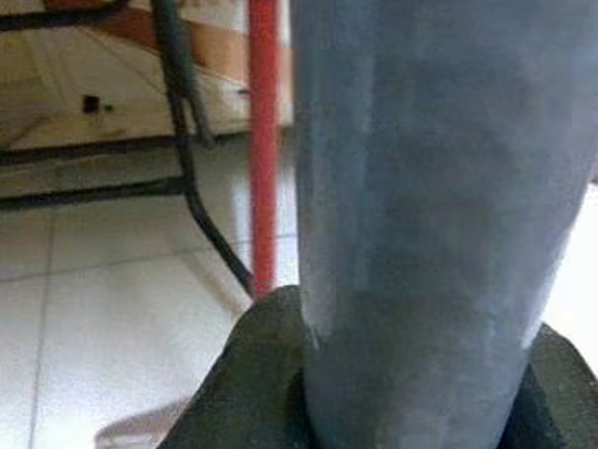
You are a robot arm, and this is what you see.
Tell me the distance from the viewpoint to the pole at column 467, row 138. A rough figure will do. Don't use digits.
fifty millimetres
Of the two, the spot at pixel column 84, row 364 and the spot at pixel column 579, row 387, which one is farther back?
the spot at pixel column 84, row 364
how far the pole at column 467, row 138 from the spot at pixel column 276, row 17
A rough figure will do. Don't use digits.
three hundred seventy-three millimetres
So how far is the spot at pixel column 84, row 364 from the spot at pixel column 87, row 443? A rough figure will do. Don't use digits.
one hundred twenty-six millimetres
What is the depth value of the spot at pixel column 569, row 185? A rough figure will do. Don't use digits.
fifty-four millimetres
